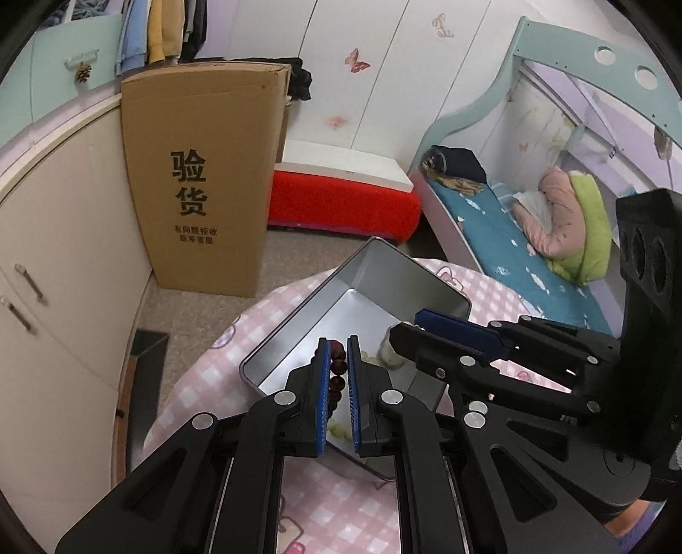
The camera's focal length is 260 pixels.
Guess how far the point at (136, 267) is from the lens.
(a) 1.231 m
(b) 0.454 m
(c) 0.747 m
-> (c)
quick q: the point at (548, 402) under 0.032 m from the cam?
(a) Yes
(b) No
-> (b)
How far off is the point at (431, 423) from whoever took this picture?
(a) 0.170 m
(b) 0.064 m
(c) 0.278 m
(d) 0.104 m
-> (b)
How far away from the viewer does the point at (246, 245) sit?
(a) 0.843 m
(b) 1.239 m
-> (a)
